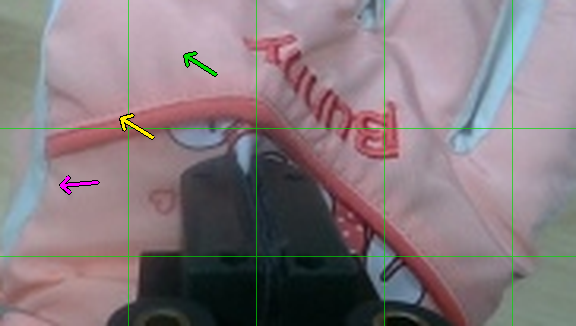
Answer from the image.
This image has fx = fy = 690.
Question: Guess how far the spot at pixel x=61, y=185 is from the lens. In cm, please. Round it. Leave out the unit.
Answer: 12

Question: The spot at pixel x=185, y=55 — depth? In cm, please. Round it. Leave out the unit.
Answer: 12

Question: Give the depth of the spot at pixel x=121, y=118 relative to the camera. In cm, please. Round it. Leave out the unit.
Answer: 11

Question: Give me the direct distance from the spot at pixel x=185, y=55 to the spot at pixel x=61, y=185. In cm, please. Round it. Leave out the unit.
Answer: 3

